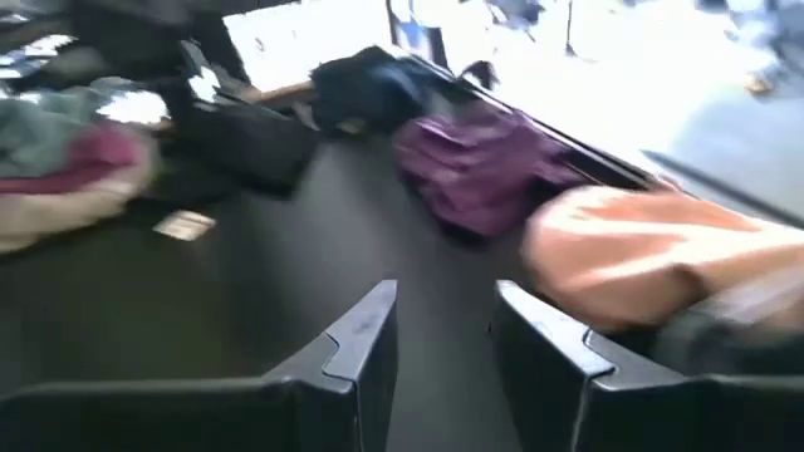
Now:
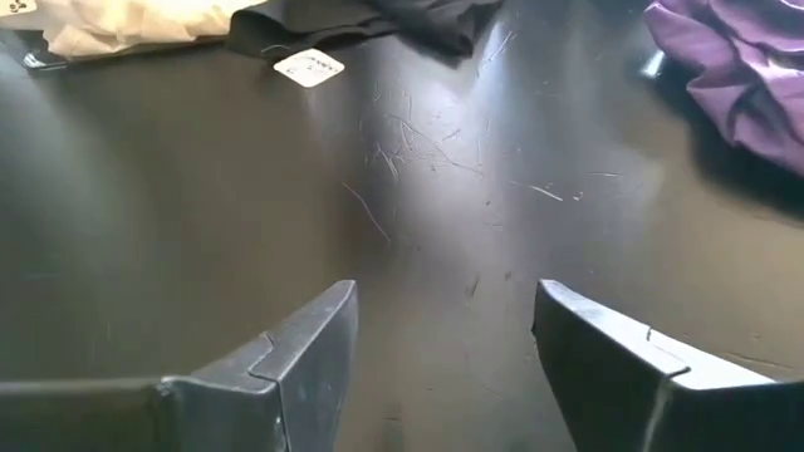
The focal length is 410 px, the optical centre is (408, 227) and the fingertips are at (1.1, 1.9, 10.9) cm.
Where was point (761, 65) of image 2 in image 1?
[437, 172]
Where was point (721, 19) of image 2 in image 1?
[422, 148]
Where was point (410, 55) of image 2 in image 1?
[258, 201]
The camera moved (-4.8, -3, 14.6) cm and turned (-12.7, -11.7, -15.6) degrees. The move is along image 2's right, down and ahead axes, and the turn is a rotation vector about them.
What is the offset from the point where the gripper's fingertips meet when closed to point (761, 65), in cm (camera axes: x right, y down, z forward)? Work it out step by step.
Match in image 1: (437, 172)
Lens distortion: small
Corrected for the turn = (437, 172) rotated by (12.7, 11.7, 15.6) degrees = (556, 95)
Shift in x = 556 - 761 = -205 px
Pixels from centre = 556 - 408 = 148 px
Depth = (focal length * move right - pixels from centre * move ahead) / shift = (410 * (-4.8) - 148 * 14.6) / (-205) = (-1968 - 2160.8) / (-205) = -4128.8 / (-205) = 20.1 cm
Right of the camera ~ 17.5 cm
Down from the camera ~ -8.0 cm
Offset = (right, down, depth) - fingertips = (17.5, -8.0, 20.1) - (1.1, 1.9, 10.9) = (16.4, -9.9, 9.2) cm
Between the fingers? no
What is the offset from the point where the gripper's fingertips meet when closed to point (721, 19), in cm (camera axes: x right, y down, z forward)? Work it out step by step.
Match in image 1: (422, 148)
Lens distortion: small
Corrected for the turn = (422, 148) rotated by (12.7, 11.7, 15.6) degrees = (548, 64)
Shift in x = 548 - 721 = -173 px
Pixels from centre = 548 - 408 = 140 px
Depth = (focal length * move right - pixels from centre * move ahead) / shift = (410 * (-4.8) - 140 * 14.6) / (-173) = (-1968 - 2044) / (-173) = -4012 / (-173) = 23.2 cm
Right of the camera ~ 17.9 cm
Down from the camera ~ -11.9 cm
Offset = (right, down, depth) - fingertips = (17.9, -11.9, 23.2) - (1.1, 1.9, 10.9) = (16.8, -13.8, 12.3) cm
Between the fingers? no
